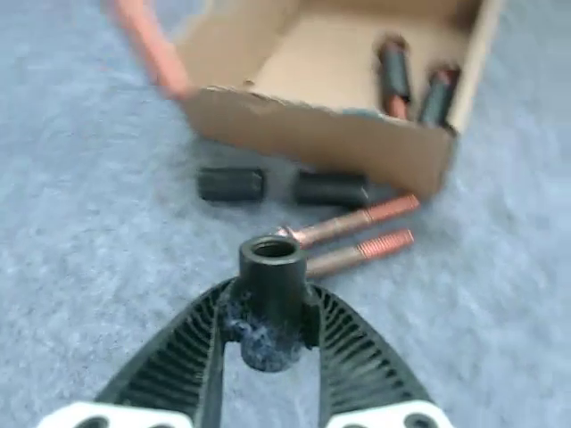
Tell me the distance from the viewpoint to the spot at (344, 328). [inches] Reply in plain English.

The picture puts the spot at (344, 328) at a depth of 4.0 inches.

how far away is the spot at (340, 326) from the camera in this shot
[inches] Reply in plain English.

From where the picture was taken, the spot at (340, 326) is about 4.1 inches away.

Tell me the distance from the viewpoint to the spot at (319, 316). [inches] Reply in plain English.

The spot at (319, 316) is at a depth of 4.3 inches.

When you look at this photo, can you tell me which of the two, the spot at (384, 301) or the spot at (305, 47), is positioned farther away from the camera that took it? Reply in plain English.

Of the spot at (384, 301) and the spot at (305, 47), the one with the larger depth is the spot at (305, 47).

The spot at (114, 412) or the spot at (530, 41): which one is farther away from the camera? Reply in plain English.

From the camera's viewpoint, the farther of the spot at (114, 412) and the spot at (530, 41) is the spot at (530, 41).

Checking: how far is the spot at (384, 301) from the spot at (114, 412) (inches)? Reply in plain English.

The Euclidean distance from the spot at (384, 301) to the spot at (114, 412) measures 5.2 inches.

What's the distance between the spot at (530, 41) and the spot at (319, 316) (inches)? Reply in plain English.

Going straight from the spot at (530, 41) to the spot at (319, 316) covers 9.9 inches.

